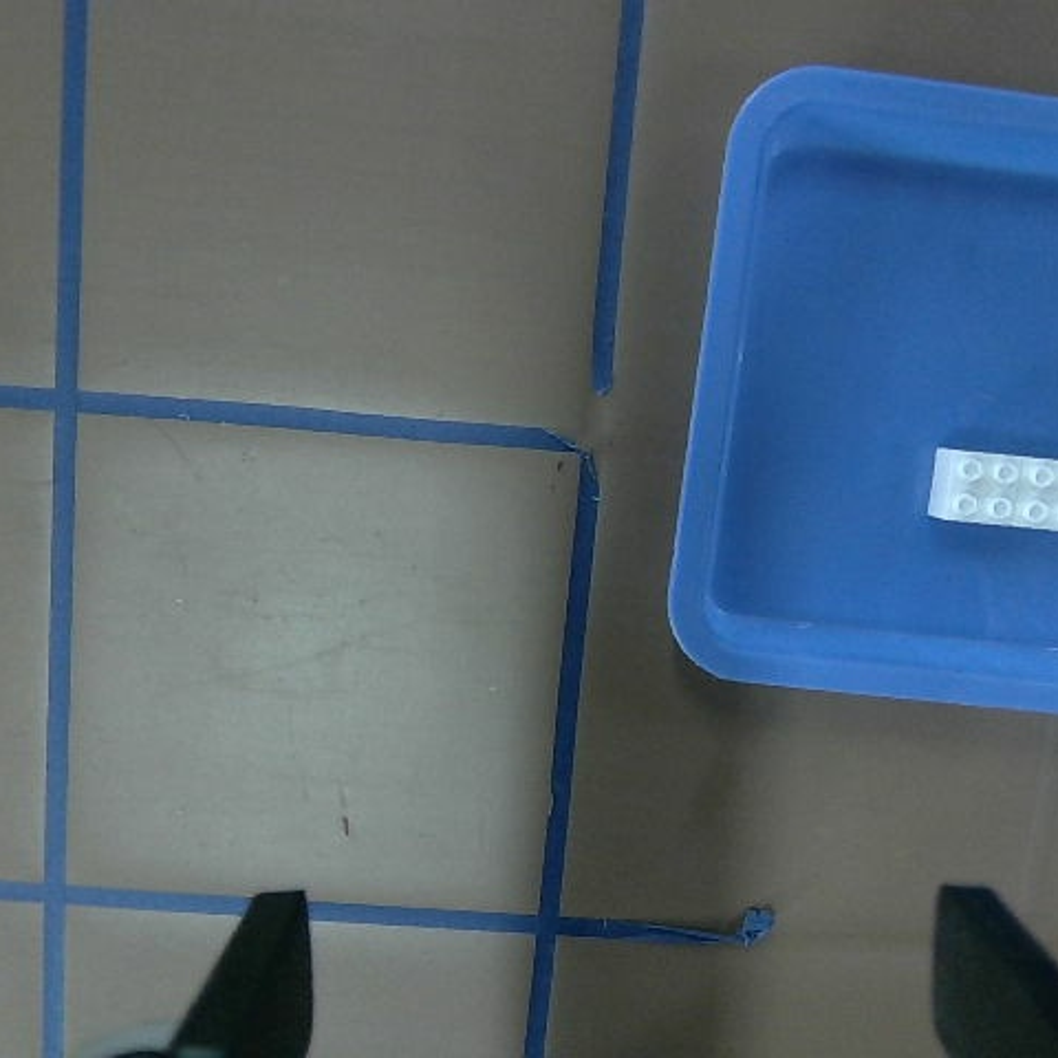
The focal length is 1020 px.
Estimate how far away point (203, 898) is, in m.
0.504
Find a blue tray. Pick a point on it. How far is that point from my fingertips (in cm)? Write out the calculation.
Where the fingertips would meet: at (627, 899), depth ≈ 16.0 cm
Blue tray: at (955, 265), depth ≈ 47.0 cm
Ahead = object depth − fingertip depth = 47.0 − 16.0 = 31.0 cm
Right of the fingertips ≈ 17.5 cm
Down from the fingertips ≈ -18.1 cm
Straight-line distance = √(ahead² + right² + down²) = √(31.0² + 17.5² + (-18.1)²) = 39.9 cm
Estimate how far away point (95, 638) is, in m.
0.484
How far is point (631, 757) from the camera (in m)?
0.500
